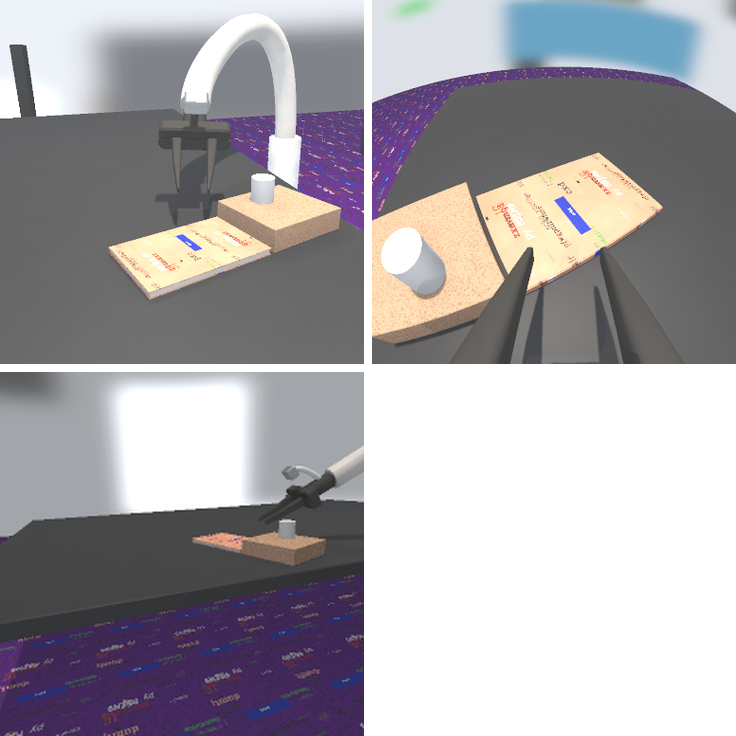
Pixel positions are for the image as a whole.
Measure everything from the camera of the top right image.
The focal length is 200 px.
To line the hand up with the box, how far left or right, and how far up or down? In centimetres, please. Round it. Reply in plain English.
The move is 9cm left and 2cm down.
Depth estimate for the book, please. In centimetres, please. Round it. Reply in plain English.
20cm.
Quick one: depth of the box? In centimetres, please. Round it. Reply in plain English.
It's about 13cm away.
